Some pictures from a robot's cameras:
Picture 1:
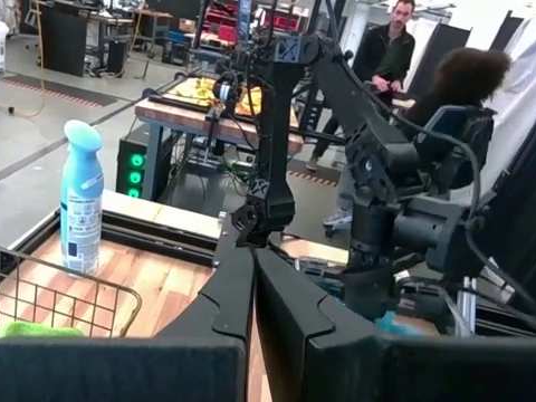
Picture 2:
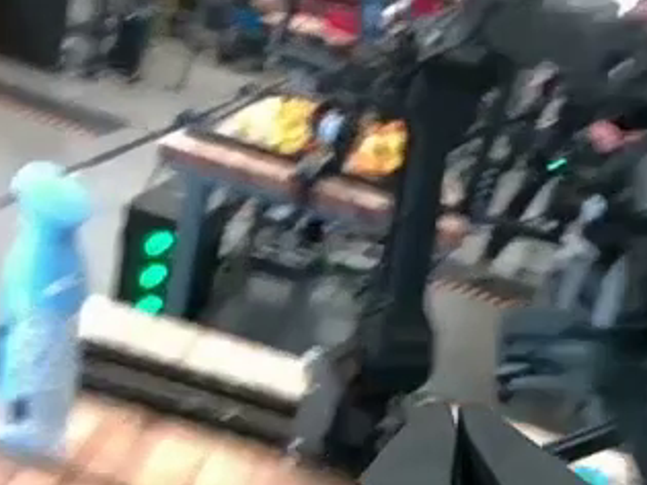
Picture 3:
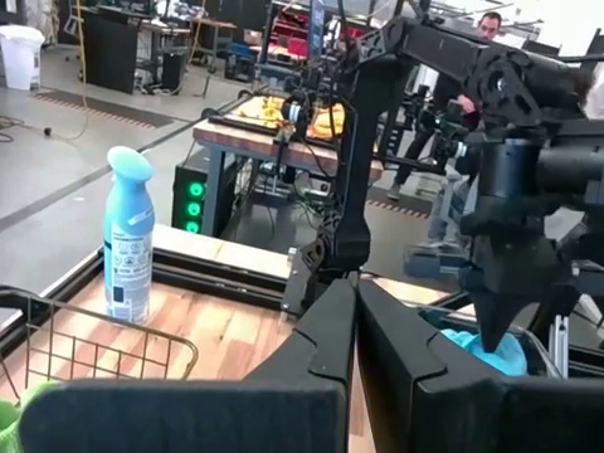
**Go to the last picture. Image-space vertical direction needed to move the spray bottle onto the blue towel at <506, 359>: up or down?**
Down.

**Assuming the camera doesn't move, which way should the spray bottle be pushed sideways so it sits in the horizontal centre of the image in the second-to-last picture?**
Right.

